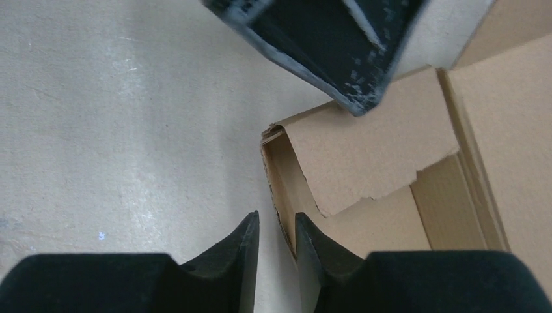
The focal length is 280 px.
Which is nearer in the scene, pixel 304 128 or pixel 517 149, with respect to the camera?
pixel 304 128

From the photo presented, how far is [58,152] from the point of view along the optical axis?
0.581 feet

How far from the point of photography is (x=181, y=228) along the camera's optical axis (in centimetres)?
18.8

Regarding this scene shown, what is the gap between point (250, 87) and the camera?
189 mm

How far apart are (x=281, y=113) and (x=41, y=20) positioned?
0.159 metres

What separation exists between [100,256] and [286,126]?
0.100 m

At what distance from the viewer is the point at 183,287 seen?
0.043 metres

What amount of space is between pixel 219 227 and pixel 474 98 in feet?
0.557

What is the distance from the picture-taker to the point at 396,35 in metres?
0.094

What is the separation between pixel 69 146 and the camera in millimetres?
178

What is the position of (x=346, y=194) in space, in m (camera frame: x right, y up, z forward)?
(0.031, -0.016, 0.134)

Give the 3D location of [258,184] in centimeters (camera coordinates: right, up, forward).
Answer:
(-1.6, -1.7, 19.2)

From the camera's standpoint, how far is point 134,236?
7.27 inches

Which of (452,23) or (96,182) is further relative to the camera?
(452,23)

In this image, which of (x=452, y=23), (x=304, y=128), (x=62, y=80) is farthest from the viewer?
(x=452, y=23)

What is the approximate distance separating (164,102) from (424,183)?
7.08 inches

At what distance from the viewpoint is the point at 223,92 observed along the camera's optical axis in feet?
0.613

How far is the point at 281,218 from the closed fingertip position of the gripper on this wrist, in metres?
0.036

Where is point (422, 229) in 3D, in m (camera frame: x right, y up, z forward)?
(0.104, -0.051, 0.207)

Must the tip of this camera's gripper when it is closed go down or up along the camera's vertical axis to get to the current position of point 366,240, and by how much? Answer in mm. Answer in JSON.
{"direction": "down", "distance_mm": 31}

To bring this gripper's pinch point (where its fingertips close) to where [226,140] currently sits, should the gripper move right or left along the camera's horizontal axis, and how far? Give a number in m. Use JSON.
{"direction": "left", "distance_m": 0.034}

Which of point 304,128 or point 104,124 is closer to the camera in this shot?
point 304,128

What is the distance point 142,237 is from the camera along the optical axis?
185 mm

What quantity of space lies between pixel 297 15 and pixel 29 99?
0.187 meters

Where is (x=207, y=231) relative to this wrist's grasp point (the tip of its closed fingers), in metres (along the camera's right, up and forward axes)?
(-0.048, -0.021, 0.042)

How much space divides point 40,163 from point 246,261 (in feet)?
0.551

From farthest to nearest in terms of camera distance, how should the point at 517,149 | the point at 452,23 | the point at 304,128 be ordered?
the point at 452,23 → the point at 517,149 → the point at 304,128
